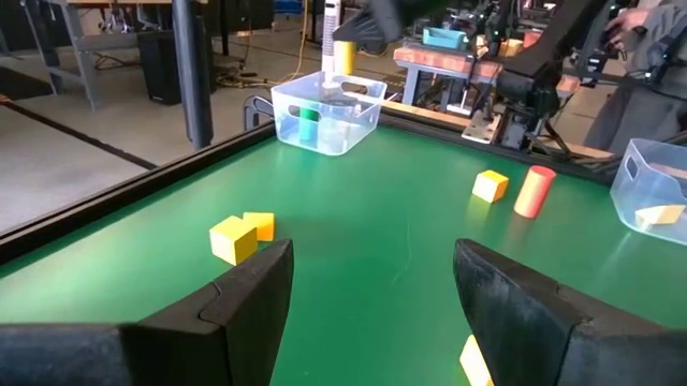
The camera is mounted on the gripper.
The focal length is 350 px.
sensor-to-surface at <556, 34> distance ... 0.516 meters
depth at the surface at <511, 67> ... 0.530 meters
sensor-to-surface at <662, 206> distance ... 0.407 meters
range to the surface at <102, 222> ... 0.356 meters
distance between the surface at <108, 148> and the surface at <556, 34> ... 2.574 meters
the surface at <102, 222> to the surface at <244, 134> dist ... 0.245 meters
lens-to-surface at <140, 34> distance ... 2.940 meters
